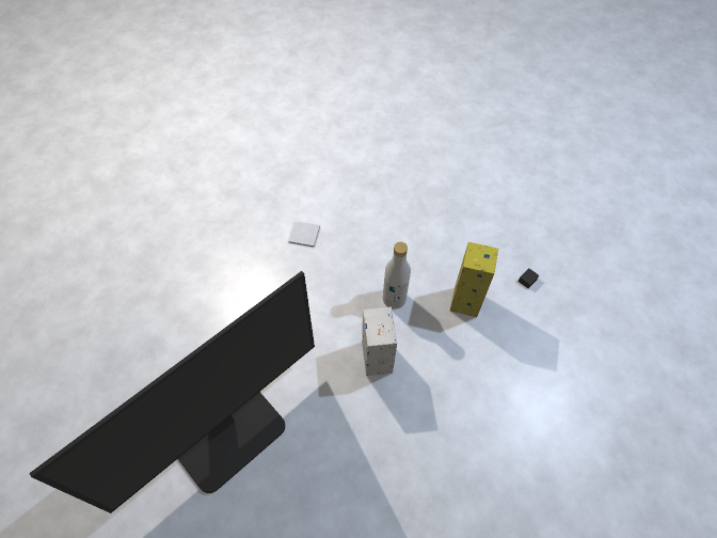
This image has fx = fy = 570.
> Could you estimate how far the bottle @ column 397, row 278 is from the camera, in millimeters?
1302 mm
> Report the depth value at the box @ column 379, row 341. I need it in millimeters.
1194 mm
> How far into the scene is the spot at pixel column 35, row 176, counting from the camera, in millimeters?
1645 mm
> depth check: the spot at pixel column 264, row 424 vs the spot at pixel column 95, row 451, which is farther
The spot at pixel column 264, row 424
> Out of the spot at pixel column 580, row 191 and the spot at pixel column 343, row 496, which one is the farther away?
The spot at pixel column 580, row 191
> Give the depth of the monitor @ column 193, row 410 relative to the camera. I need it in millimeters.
1056 mm
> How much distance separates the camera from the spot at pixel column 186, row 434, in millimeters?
1103 mm
